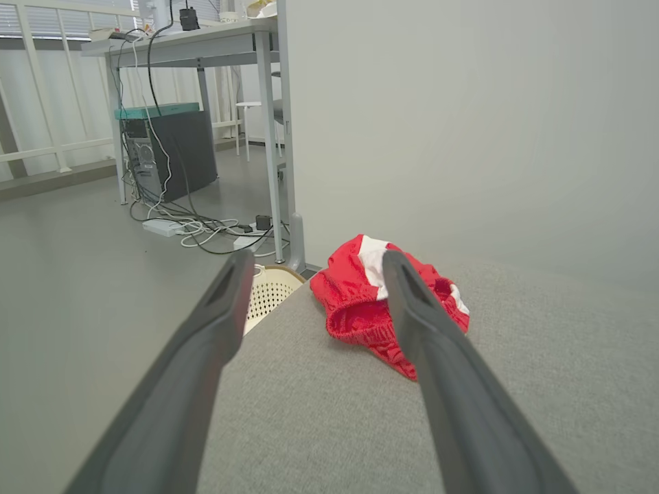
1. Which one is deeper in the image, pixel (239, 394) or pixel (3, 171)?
pixel (3, 171)
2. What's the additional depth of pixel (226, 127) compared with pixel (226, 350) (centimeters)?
296.4 cm
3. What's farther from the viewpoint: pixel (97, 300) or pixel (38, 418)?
pixel (97, 300)
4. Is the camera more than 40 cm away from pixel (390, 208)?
yes
